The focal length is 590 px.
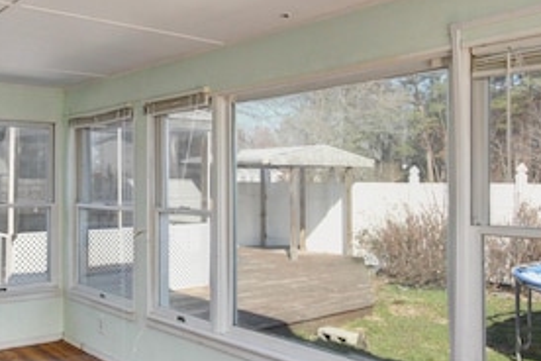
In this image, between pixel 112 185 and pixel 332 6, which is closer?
pixel 332 6

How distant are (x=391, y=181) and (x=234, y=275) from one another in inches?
48.8

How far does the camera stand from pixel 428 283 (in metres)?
2.98

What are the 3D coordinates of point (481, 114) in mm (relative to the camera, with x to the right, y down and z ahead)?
(851, -282, 2723)

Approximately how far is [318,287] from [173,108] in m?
1.52

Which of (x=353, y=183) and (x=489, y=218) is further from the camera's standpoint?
(x=353, y=183)

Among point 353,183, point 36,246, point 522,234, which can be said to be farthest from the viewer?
point 36,246

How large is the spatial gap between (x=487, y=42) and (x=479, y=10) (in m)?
0.13

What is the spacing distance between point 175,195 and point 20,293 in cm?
183

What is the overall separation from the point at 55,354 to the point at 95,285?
643 mm

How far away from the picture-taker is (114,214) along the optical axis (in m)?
4.68

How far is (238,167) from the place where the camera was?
12.4ft

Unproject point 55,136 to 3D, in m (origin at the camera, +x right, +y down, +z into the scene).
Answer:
(-1.96, -0.40, 5.12)

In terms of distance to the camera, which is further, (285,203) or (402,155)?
(285,203)

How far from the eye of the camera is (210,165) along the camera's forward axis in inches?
150

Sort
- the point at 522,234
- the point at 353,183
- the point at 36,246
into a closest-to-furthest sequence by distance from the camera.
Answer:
the point at 522,234 → the point at 353,183 → the point at 36,246

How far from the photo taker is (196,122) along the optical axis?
396 cm

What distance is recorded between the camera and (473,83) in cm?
271

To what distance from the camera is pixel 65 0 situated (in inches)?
101

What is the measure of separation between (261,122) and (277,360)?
1.38 m

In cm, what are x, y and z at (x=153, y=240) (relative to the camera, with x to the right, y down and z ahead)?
(-86, 43, 422)

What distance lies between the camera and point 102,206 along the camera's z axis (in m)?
4.77

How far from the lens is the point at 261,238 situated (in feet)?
12.3
